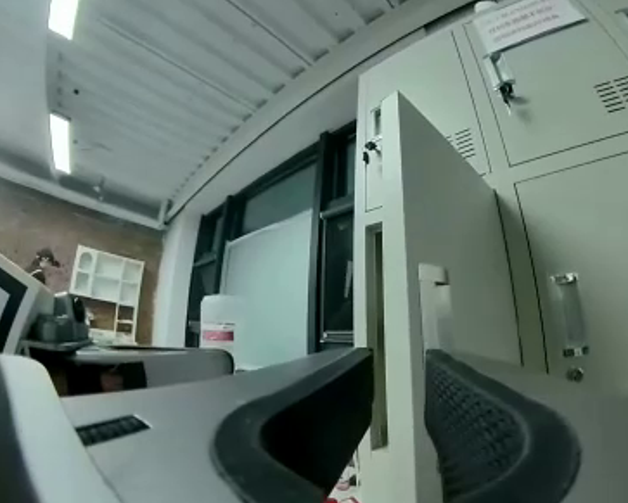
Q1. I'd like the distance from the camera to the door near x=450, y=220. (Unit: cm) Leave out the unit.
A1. 19.8

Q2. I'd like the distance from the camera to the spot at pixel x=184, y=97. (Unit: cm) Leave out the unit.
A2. 215.8

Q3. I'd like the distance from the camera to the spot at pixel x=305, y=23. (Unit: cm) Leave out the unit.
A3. 137.2

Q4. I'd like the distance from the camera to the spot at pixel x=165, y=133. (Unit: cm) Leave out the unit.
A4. 268.2

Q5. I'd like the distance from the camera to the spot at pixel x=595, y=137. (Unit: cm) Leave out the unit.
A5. 20.3

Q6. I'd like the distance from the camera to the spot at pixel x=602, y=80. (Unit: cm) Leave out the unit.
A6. 18.6

